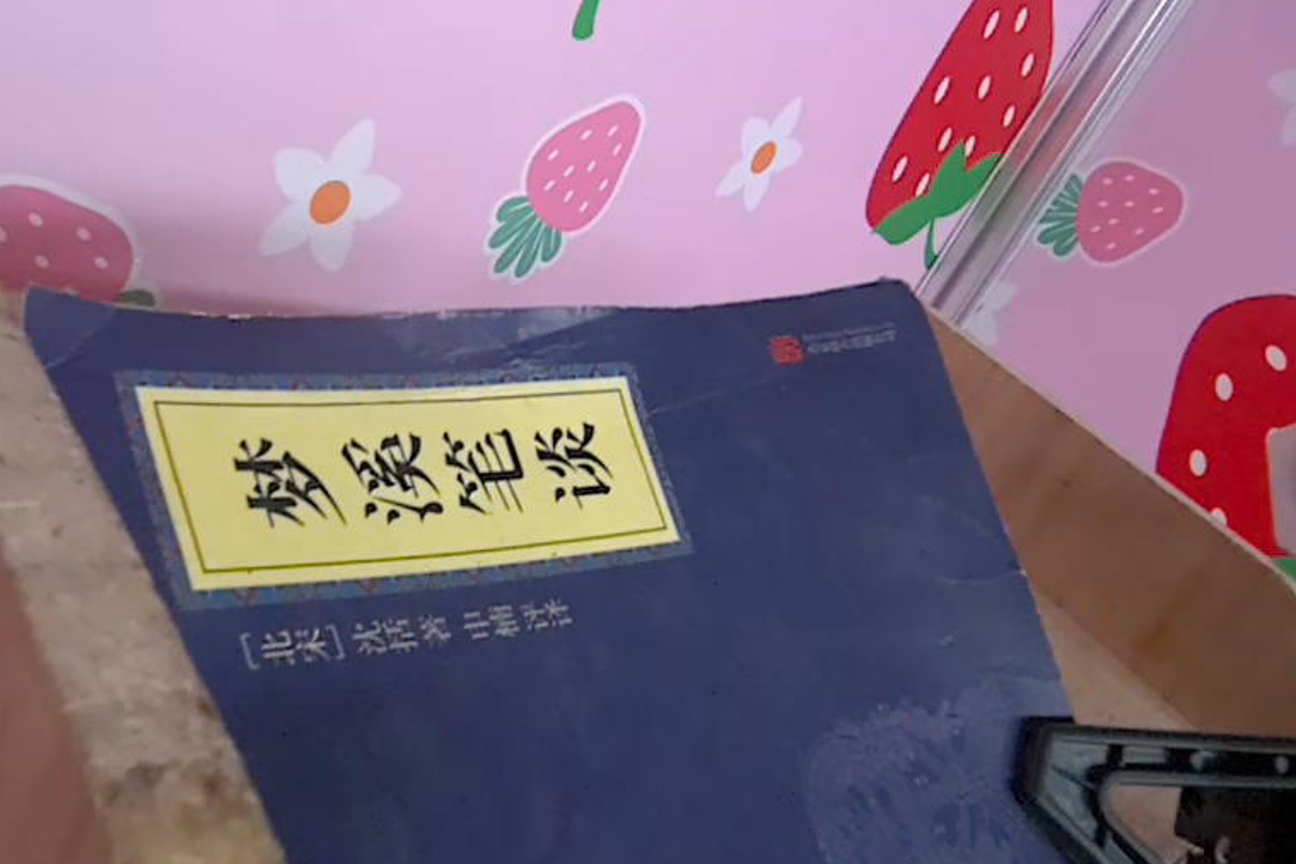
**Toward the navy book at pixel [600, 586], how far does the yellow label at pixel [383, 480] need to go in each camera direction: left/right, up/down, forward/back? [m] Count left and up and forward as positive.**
[-0.036, -0.017, 0.008]

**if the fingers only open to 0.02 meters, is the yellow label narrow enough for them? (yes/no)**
No

